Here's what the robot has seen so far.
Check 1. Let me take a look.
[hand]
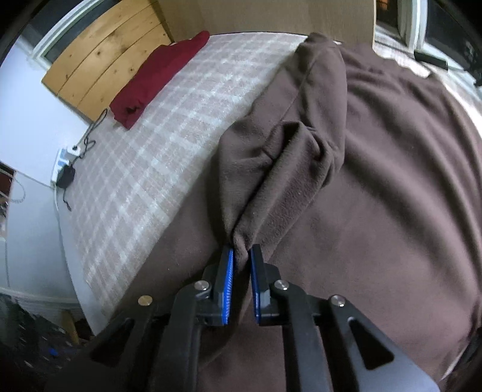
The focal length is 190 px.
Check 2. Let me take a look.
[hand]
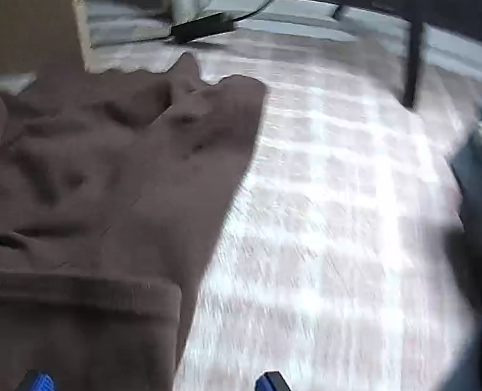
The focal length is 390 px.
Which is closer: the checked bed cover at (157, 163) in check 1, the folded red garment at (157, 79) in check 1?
checked bed cover

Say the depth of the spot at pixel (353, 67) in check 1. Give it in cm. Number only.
14.2

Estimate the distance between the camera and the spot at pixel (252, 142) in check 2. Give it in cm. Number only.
27.8

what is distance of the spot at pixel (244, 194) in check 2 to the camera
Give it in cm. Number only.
25.7

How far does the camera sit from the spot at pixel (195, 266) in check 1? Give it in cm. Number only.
13.1

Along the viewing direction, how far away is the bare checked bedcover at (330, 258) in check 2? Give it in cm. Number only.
22.4

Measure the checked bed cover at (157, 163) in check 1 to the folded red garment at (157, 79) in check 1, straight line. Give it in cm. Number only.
20.0

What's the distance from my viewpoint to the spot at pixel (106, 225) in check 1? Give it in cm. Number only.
19.6

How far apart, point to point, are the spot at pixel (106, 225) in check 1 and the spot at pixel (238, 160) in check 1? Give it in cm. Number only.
19.7

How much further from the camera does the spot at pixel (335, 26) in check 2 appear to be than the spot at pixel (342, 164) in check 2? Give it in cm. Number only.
17.8

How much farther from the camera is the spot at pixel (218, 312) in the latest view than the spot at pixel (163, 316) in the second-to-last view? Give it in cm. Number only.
14.0

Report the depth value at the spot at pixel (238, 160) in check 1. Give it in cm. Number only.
13.3

